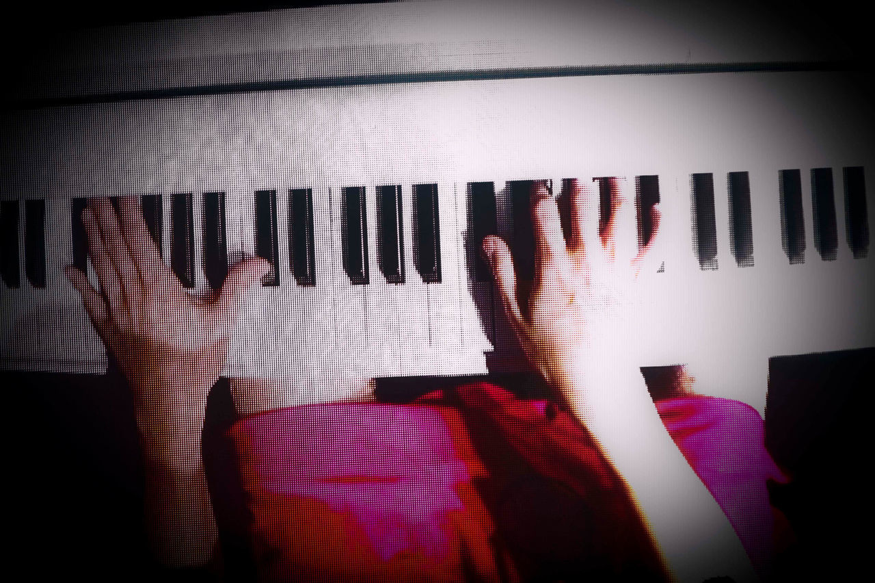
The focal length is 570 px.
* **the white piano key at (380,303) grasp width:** 0.027m
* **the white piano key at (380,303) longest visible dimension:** 0.152m
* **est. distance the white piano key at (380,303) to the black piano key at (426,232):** 0.068m
